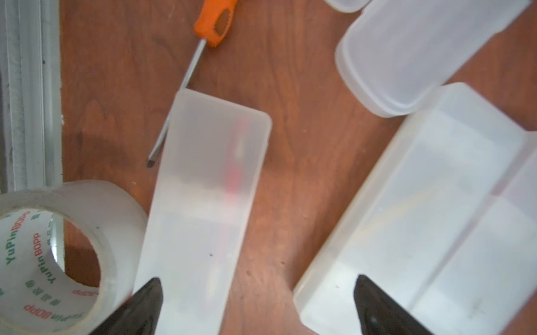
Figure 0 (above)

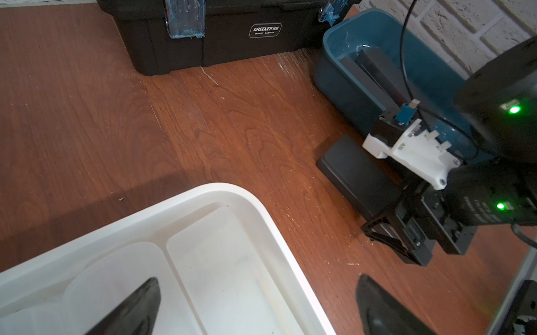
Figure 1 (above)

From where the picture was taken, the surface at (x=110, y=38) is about 30.4 cm away.
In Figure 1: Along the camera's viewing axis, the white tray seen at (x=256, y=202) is 19.5 cm out.
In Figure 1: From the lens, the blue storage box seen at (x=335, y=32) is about 35.4 cm away.
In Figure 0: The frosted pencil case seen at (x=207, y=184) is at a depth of 14.2 cm.
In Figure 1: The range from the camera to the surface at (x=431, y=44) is 50.8 cm.
